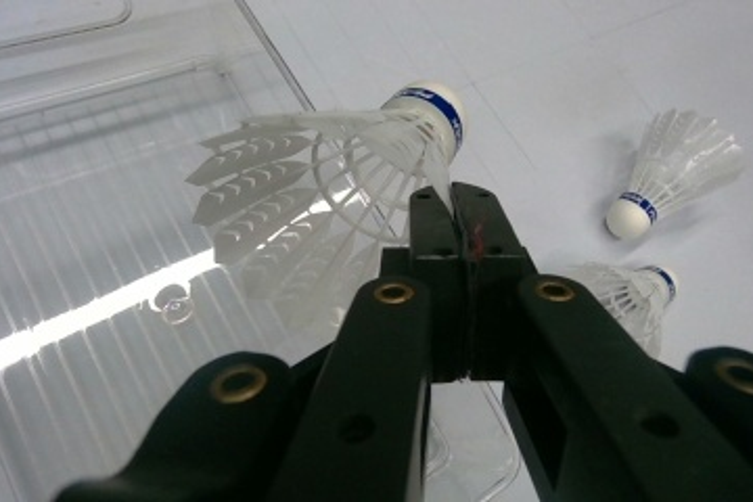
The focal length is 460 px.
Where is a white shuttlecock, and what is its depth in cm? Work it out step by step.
Pixel: (687, 164)
Opposite edges: (643, 136), (683, 203)
Span in the image = sqrt((683 - 643)**2 + (203 - 136)**2) = 78 px
Real span ~ 4.9 cm
Depth = focal length * real span / span in the image = 460 * 4.9 / 78 = 28.9 cm
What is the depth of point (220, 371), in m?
0.063
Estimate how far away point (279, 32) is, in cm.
27.6
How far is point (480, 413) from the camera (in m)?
0.227
